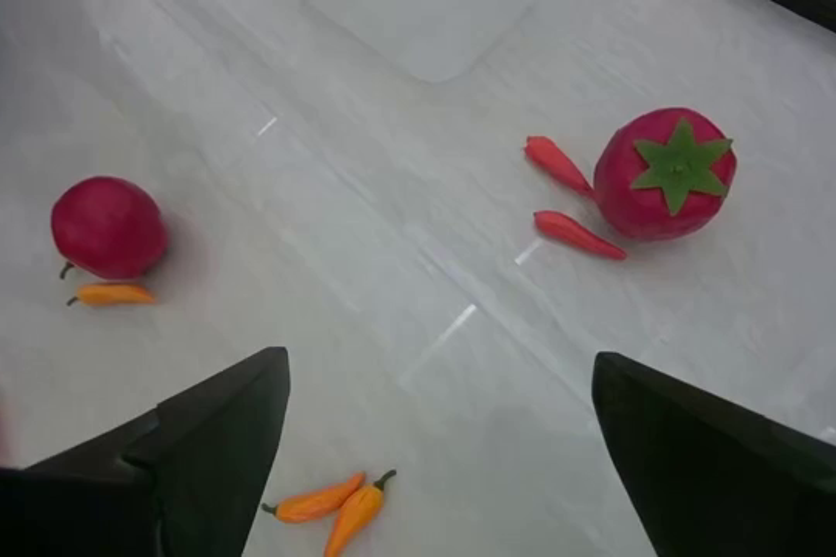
Tap the red pepper near 556,225 on its side nearest the small orange pepper near 98,294. Does it scoot right or left as the camera sees it?
=> Right
Does moving the red pepper near 556,225 a short way to the left in the image take it farther from the slender orange-red pepper near 305,508?
=> No
When handing tools across in bottom-to-top image order, which of the slender orange-red pepper near 305,508 or the red pepper near 556,225 passes over first?
=> The slender orange-red pepper
To keep clear of the slender orange-red pepper near 305,508, which way should the gripper head, left or right, from the camera's view?
=> Right
Which of the gripper's sides, right or left, faces away from the small orange pepper near 98,294 from the wrist camera's view?
=> Right
If your eyes travel down the frame, which of the small orange pepper near 98,294 or the slender orange-red pepper near 305,508 is the final one they meet?
=> The slender orange-red pepper
